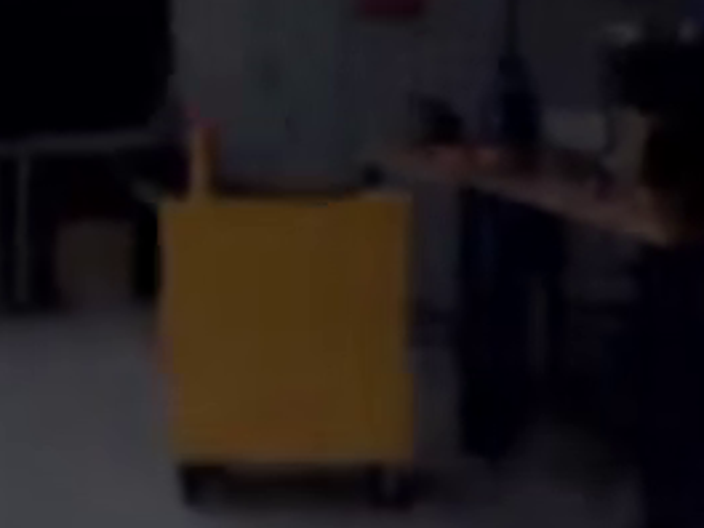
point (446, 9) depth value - 512 cm
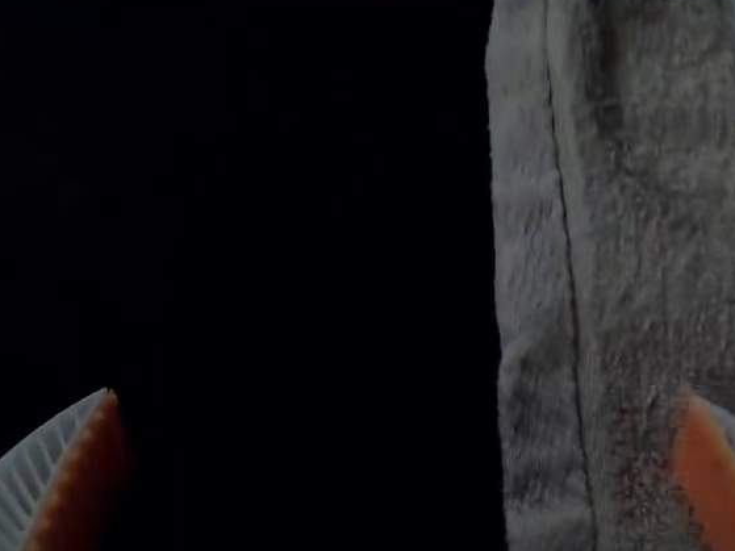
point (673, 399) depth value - 12 cm
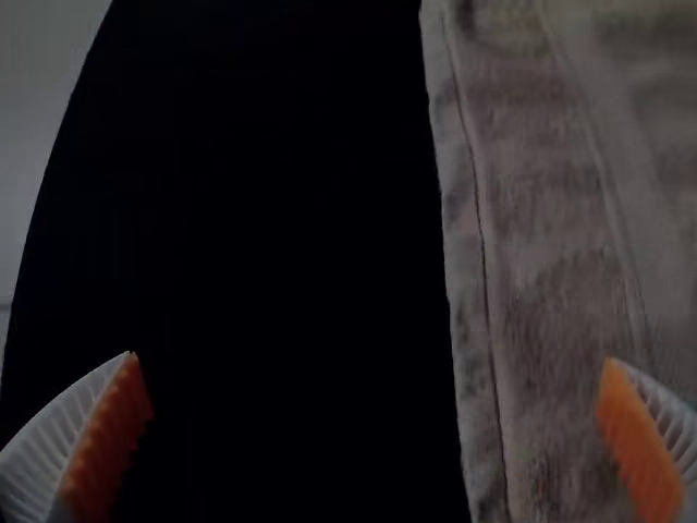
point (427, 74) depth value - 26 cm
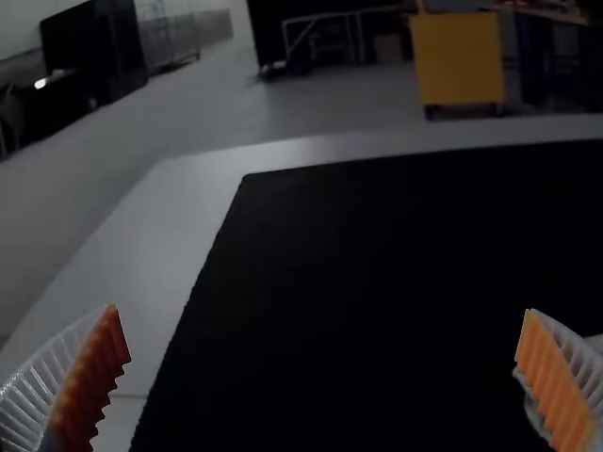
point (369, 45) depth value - 555 cm
